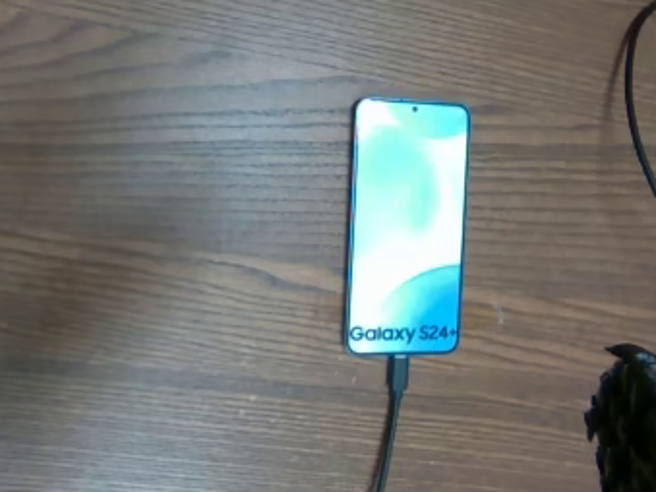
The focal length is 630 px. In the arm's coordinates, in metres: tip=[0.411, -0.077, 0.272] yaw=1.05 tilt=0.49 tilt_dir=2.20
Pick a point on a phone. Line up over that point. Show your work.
Phone: pixel (413, 134)
Going straight down, the gripper lands at: (151, 227)
Offset right in the picture ≈ 0.158 m
Offset up in the picture ≈ 0.057 m
Picture right, in the arm's axes = (cos(yaw), sin(yaw)) = (cos(1.05), sin(1.05)) = (0.498, 0.867)
Picture up, in the arm's axes = (-sin(yaw), cos(yaw)) = (-0.867, 0.498)
Move = offset right × picture right + offset up × picture up = 0.158 × (0.498, 0.867) + 0.057 × (-0.867, 0.498) = (0.029, 0.165) m
New position = tip + move = (0.411, -0.077) + (0.029, 0.165) = (0.440, 0.088) m
Distance to move = √(0.029² + 0.165²) = 0.168 m
Lined up before the move (within 0.02 m)? 0.168 ≥ 0.02, so no
